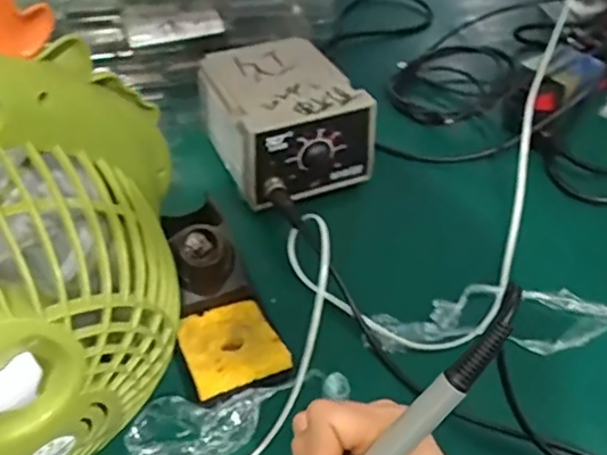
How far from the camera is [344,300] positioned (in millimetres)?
483

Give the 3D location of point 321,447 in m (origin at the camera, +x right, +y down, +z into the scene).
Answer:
(0.008, 0.096, 0.278)

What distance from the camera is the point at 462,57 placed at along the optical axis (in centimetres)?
70.1

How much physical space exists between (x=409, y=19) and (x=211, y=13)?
0.305m

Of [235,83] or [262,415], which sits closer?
[262,415]

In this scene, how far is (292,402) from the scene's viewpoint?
432 mm

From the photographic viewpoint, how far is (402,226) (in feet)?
1.960

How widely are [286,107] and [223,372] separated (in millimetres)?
224

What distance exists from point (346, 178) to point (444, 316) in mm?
155

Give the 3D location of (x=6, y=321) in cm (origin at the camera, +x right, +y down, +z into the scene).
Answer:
(-10.9, 3.5, 23.5)

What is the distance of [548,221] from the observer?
615mm

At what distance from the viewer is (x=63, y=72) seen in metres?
0.280

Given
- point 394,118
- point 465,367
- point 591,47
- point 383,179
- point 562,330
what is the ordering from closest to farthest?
point 465,367
point 562,330
point 383,179
point 394,118
point 591,47

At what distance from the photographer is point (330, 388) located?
43.8 centimetres

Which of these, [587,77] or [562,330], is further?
[587,77]

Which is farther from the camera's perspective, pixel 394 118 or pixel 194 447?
pixel 394 118

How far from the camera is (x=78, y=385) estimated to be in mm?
267

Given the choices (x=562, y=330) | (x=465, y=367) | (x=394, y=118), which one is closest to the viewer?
(x=465, y=367)

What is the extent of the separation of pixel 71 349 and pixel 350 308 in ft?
0.856

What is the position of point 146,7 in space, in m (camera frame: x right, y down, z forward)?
(-0.148, -0.208, 0.602)

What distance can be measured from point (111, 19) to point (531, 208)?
443 millimetres

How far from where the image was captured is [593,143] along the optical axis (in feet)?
2.247

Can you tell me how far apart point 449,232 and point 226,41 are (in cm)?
29.7
